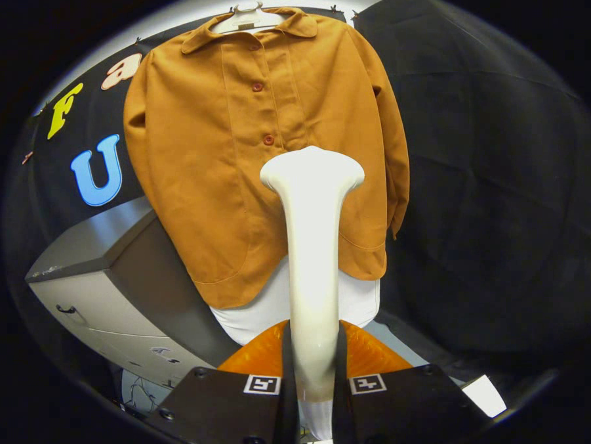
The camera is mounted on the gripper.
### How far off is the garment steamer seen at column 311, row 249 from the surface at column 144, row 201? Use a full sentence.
The 3D distance between the surface at column 144, row 201 and the garment steamer seen at column 311, row 249 comes to 0.391 meters.

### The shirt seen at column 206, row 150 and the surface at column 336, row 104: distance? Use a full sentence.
As the crow flies, the shirt seen at column 206, row 150 to the surface at column 336, row 104 is 0.211 meters.

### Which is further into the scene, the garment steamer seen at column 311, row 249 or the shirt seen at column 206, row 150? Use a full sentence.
Of the garment steamer seen at column 311, row 249 and the shirt seen at column 206, row 150, the more distant from the viewpoint is the shirt.

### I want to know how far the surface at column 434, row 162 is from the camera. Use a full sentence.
The depth of the surface at column 434, row 162 is 0.544 meters.

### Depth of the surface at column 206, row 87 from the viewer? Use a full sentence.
The distance between the lens and the surface at column 206, row 87 is 0.241 meters.

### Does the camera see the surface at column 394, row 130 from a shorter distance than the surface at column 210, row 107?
no

